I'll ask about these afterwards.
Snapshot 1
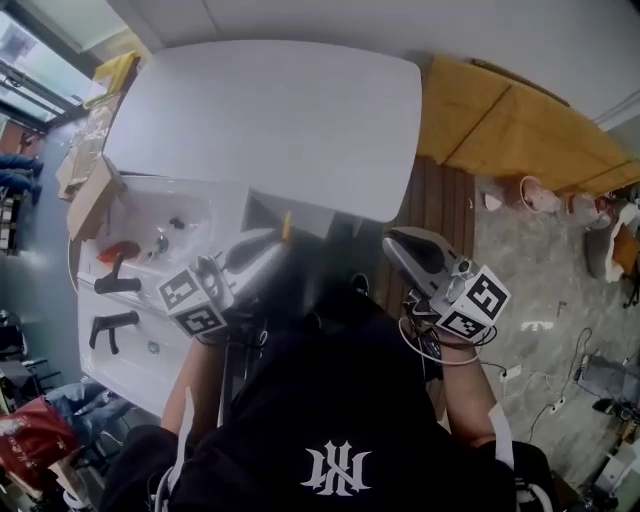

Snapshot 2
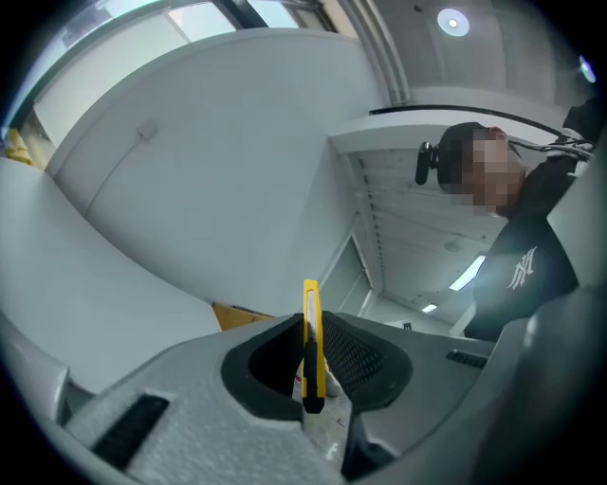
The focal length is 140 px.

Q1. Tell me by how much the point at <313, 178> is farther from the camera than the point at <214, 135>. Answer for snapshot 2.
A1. 0.64m

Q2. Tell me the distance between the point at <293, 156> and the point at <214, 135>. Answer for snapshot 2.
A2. 0.62m

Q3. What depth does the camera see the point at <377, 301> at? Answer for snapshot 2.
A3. 4.71m

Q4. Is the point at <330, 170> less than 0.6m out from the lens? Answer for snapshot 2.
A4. Nope

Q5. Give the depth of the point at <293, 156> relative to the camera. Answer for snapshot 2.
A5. 1.08m

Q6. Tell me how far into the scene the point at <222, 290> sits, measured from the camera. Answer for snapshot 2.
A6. 0.95m

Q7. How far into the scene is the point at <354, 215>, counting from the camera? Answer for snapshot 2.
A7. 2.03m

